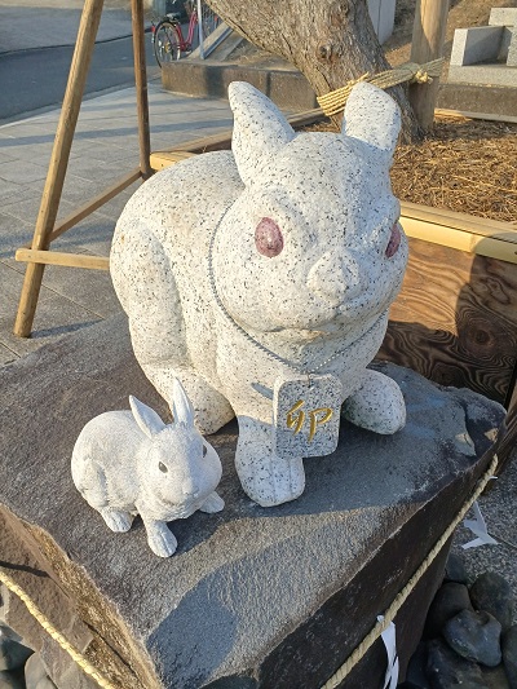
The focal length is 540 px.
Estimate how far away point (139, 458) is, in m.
0.51
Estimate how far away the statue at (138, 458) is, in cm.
56.5
